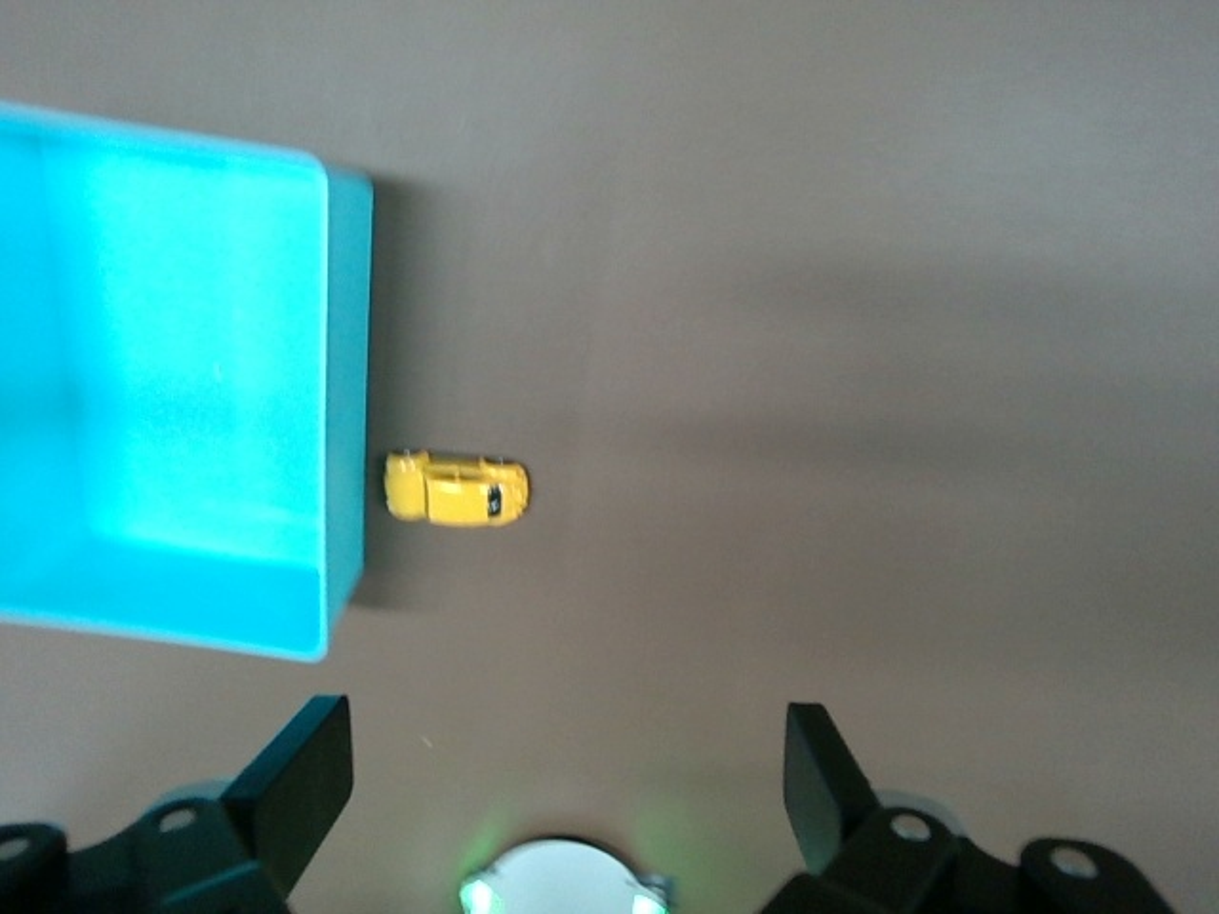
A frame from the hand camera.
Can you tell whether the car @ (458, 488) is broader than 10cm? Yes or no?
no

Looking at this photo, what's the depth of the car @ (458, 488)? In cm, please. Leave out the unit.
53.1

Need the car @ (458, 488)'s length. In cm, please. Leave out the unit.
10.7

